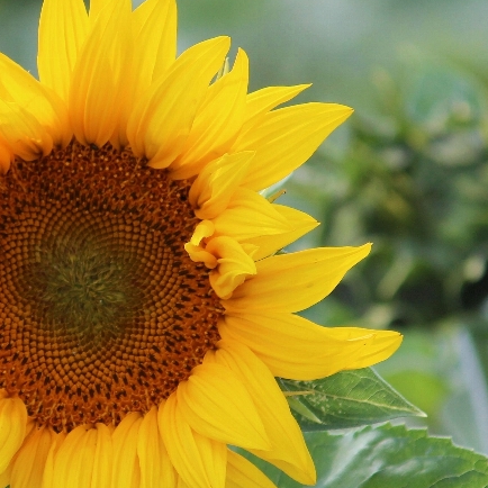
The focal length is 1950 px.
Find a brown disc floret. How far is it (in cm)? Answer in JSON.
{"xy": [80, 287], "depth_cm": 49.4}
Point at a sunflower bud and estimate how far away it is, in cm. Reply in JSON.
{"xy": [427, 199], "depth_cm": 65.1}
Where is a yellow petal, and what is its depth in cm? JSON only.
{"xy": [307, 344], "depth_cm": 45.5}
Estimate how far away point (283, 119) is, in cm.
45.8
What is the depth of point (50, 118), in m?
0.469
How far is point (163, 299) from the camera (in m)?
0.489
